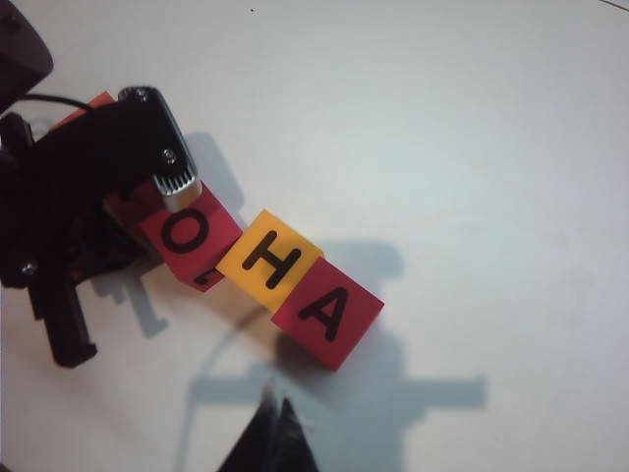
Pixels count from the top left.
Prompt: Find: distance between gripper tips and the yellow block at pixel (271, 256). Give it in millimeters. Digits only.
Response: 191

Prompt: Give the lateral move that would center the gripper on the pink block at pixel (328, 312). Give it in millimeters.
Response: right: 11

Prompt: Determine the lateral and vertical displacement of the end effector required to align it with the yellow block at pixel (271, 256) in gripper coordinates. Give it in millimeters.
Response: left: 25, down: 78

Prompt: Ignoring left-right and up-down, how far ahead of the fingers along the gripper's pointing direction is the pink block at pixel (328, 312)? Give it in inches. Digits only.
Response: 5.7

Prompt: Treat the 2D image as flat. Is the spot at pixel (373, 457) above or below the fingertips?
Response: below

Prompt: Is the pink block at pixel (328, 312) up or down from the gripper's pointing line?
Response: down

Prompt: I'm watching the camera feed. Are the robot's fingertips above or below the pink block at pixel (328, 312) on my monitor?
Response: below

